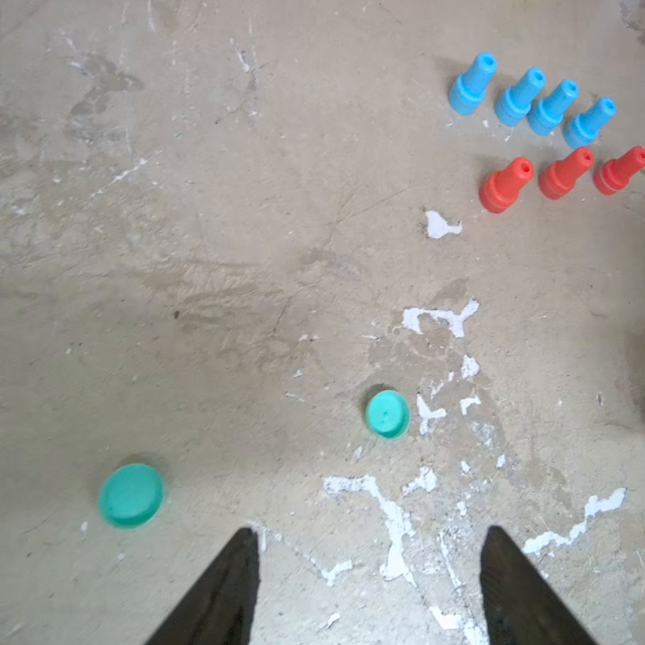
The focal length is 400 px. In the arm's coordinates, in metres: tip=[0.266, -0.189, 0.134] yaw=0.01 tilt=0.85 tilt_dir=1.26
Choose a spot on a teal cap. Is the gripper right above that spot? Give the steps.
Teal cap: pixel (130, 498)
Going straight down, the gripper lands at: (293, 508)
Gap right in the image ≈ -0.075 m
Gap up in the image ≈ 0.007 m
Image right, in the arm's axes = (cos(yaw), sin(yaw)) = (cos(0.01), sin(0.01)) = (1.000, 0.010)
Image up, in the arm's axes = (-sin(yaw), cos(yaw)) = (-0.010, 1.000)
Move = gap right × image right + gap up × image up = -0.075 × (1.000, 0.010) + 0.007 × (-0.010, 1.000) = (-0.075, 0.006) m
New position = tip + move = (0.266, -0.189) + (-0.075, 0.006) = (0.191, -0.183) m
Distance to move = √((-0.075)² + 0.006²) = 0.075 m
Lined up (within 0.02 m)? 0.075 ≥ 0.02, so no
